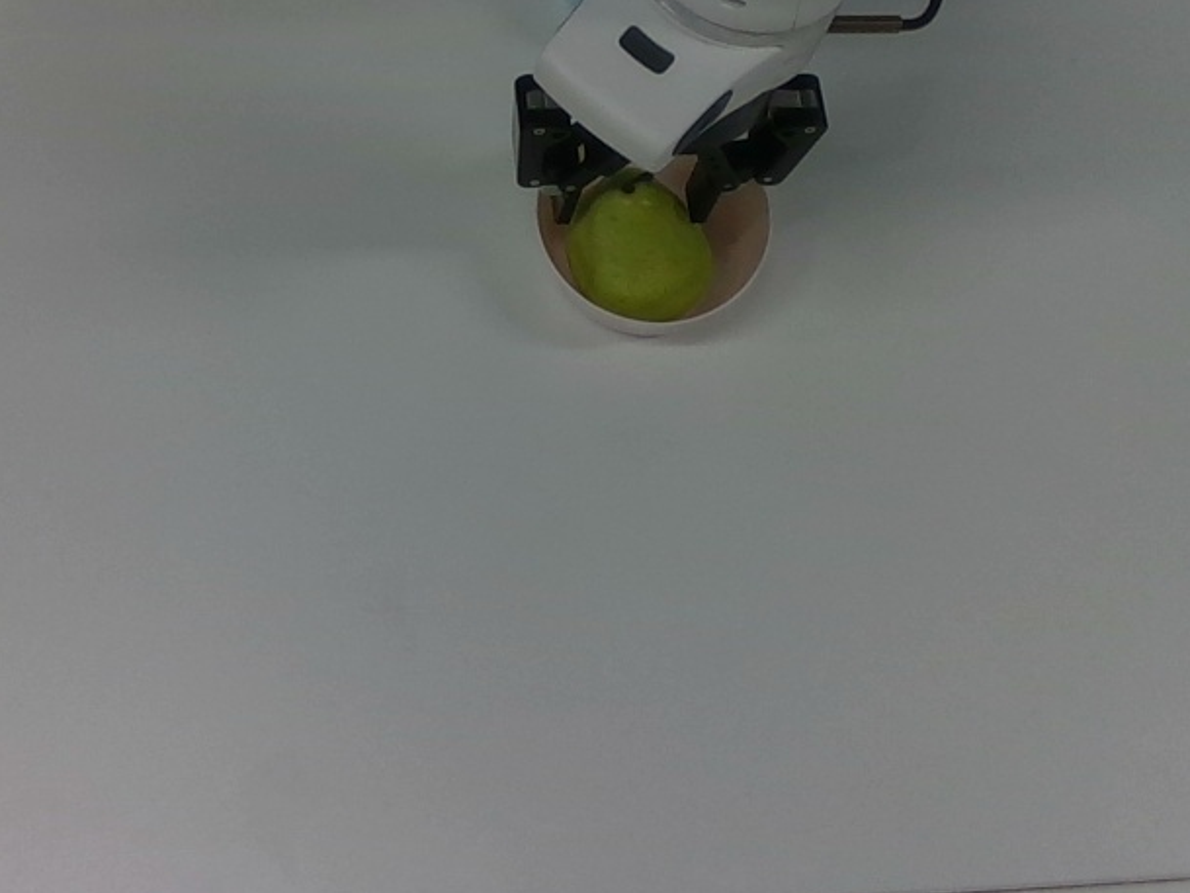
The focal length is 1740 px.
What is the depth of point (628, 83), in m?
0.651
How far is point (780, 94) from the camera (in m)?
0.780
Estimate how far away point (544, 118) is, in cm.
76.2
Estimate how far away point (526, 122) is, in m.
0.762
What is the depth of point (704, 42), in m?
0.651
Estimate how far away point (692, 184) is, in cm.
86.3
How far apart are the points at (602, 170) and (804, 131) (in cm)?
9.2
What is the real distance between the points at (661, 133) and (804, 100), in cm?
15.7
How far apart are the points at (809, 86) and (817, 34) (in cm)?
12.3
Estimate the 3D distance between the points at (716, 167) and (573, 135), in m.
0.068
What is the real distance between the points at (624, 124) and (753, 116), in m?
0.098
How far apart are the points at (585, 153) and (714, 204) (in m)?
0.091
